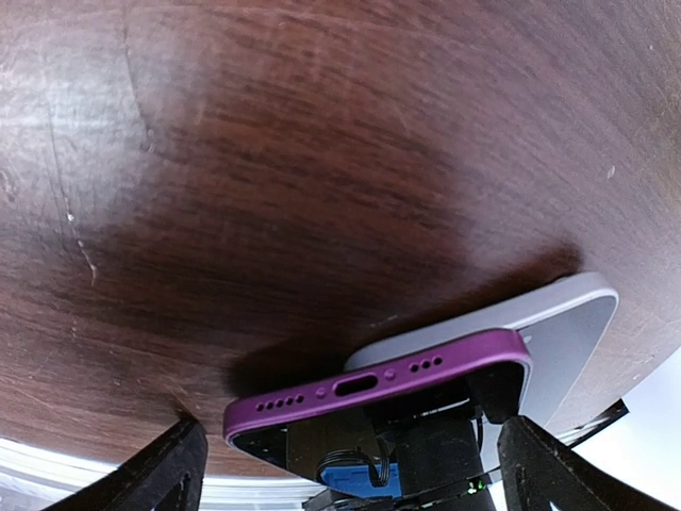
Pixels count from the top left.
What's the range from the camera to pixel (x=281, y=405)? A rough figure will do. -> 7 cm
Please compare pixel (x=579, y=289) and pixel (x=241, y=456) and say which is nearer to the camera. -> pixel (x=579, y=289)
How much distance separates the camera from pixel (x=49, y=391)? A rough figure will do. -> 7 cm
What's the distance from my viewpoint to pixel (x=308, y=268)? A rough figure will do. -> 6 cm
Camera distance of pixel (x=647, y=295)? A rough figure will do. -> 10 cm
